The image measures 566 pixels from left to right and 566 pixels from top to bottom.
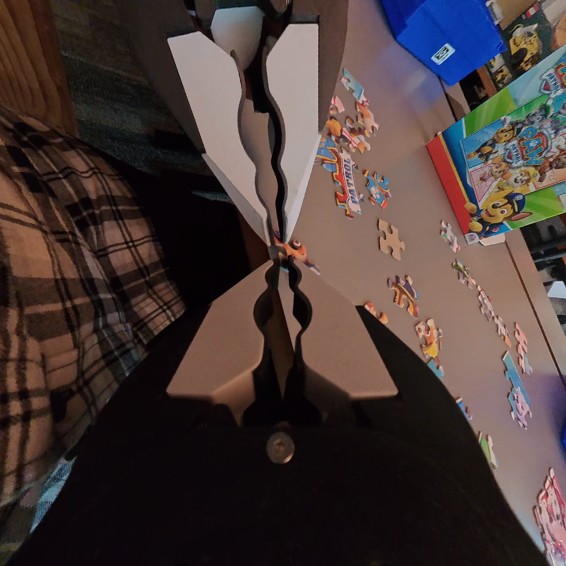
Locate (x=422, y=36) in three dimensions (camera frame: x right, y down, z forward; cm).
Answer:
(26.4, -46.6, 44.9)

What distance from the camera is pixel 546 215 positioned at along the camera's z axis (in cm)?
30.6

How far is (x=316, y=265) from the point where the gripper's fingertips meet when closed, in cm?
4.6

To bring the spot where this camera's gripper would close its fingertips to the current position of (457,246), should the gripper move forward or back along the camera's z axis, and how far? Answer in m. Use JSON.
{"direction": "forward", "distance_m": 0.200}

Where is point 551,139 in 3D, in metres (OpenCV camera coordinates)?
(0.327, -0.174, 0.289)

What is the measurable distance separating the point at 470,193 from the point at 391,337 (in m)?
0.41

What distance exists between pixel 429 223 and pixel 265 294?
0.31 metres

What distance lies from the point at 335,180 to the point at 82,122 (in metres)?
1.00

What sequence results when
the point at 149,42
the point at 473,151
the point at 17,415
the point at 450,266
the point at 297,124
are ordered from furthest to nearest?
the point at 473,151 > the point at 450,266 > the point at 297,124 > the point at 149,42 > the point at 17,415

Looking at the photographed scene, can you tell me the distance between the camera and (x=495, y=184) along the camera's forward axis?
0.34 meters

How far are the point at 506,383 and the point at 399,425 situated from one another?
0.39 metres

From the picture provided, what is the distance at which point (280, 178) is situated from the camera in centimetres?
13.2

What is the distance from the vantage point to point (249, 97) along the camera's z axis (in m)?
0.16

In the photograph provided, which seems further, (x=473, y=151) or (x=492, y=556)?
(x=473, y=151)

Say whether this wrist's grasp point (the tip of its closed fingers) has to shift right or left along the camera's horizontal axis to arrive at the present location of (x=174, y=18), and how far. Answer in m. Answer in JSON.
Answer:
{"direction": "left", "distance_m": 0.043}

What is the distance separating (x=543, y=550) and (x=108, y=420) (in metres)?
0.46

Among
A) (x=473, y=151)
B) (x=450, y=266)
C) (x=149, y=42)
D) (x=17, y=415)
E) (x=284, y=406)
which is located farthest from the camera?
(x=473, y=151)

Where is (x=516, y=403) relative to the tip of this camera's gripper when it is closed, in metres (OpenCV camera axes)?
(0.314, 0.177, 0.168)

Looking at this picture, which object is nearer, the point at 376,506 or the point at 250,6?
the point at 376,506

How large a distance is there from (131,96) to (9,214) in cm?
116.1

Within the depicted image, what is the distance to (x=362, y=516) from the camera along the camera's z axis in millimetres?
41

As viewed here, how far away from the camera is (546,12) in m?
4.45

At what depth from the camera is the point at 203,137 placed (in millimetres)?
113

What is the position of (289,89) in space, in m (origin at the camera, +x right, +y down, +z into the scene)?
(0.003, -0.091, 0.111)

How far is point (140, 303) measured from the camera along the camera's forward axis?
0.722 ft

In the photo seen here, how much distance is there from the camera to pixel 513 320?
39.8 cm

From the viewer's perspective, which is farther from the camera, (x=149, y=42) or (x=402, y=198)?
(x=402, y=198)
